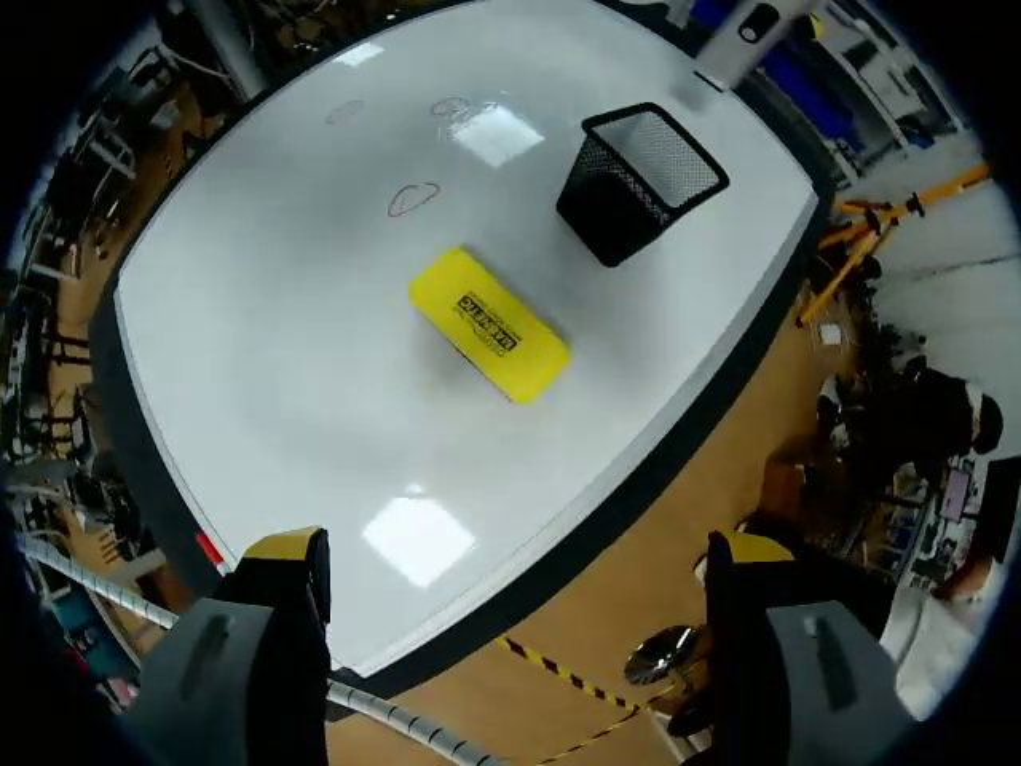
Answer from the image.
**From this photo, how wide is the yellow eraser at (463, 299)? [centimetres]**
About 4.9 cm across.

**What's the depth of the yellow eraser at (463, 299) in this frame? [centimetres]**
Depth: 20.7 cm.

